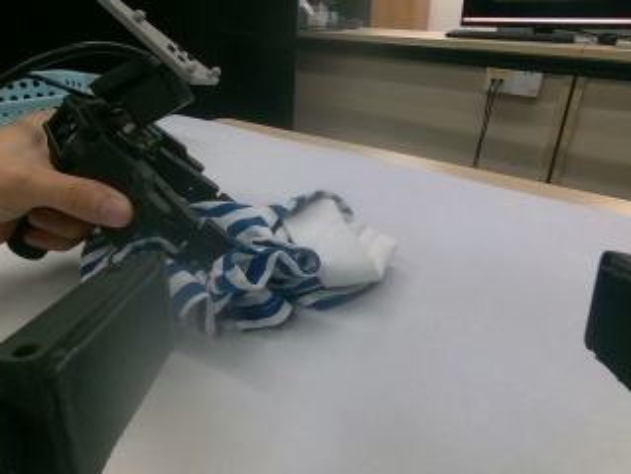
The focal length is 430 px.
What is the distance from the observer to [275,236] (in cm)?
26.4

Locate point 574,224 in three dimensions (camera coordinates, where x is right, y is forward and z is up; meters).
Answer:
(0.223, 0.355, 0.011)

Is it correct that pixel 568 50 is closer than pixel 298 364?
No

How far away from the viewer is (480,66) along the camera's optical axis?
133.4 centimetres

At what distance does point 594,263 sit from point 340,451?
0.783 ft

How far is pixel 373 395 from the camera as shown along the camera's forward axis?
20.0 centimetres

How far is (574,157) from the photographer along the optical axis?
4.289 feet

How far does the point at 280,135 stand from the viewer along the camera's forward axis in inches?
27.12

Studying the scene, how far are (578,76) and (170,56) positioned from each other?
1.336 meters

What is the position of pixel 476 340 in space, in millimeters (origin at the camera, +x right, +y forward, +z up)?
(89, 233, -57)

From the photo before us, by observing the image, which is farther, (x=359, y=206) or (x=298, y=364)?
(x=359, y=206)

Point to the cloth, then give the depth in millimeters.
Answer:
(267, 263), 238 millimeters

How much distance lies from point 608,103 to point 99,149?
4.646ft

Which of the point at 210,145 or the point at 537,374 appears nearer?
the point at 537,374

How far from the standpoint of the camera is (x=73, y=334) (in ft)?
0.207

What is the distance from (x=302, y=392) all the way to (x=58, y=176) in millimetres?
166

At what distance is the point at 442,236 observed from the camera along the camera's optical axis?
1.104 feet

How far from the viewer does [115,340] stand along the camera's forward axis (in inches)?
2.80
